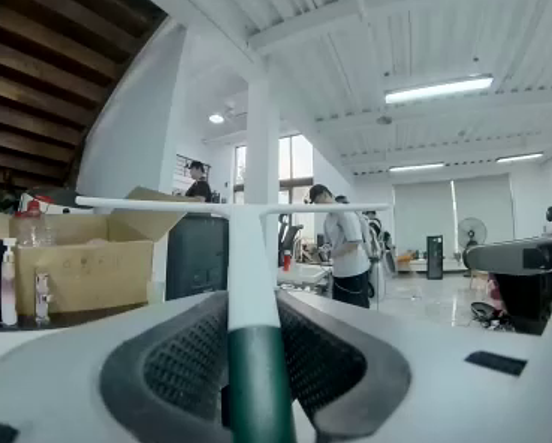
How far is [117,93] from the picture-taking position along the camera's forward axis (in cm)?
171.2

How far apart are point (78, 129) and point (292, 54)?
236.5 cm

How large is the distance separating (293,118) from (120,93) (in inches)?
81.11

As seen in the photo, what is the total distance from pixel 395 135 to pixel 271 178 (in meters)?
3.347

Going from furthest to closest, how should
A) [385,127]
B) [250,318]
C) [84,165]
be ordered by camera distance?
1. [385,127]
2. [84,165]
3. [250,318]

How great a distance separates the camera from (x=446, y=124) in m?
3.338

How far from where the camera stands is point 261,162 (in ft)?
6.224

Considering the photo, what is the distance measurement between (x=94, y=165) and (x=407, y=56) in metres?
3.466

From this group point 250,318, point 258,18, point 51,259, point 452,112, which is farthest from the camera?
point 452,112

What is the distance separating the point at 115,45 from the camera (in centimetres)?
114.9

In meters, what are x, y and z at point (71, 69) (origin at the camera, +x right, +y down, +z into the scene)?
(-1.663, -1.190, 1.124)

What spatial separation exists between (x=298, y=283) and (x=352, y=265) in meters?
0.527

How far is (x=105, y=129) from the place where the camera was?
1.735 metres

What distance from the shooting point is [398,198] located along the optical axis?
566.7cm

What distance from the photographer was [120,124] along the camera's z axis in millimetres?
1552

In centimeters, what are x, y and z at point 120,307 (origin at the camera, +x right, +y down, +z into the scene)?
(-60.6, 37.0, 77.4)

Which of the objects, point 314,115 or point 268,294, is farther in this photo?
point 314,115

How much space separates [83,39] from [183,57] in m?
0.881

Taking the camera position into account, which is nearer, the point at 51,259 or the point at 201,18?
the point at 51,259

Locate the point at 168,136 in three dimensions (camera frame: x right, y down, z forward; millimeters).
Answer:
(-649, -502, 1198)

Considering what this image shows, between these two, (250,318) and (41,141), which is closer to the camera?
(250,318)

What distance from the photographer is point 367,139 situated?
4227mm

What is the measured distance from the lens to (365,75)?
2239 mm
